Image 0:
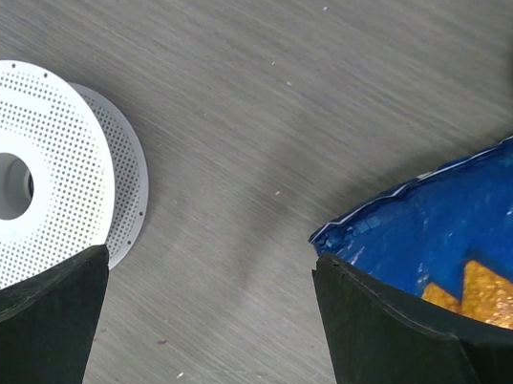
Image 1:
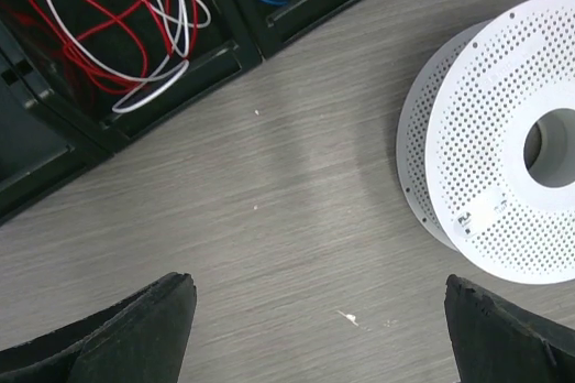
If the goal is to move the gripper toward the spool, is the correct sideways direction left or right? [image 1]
right

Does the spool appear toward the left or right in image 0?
left

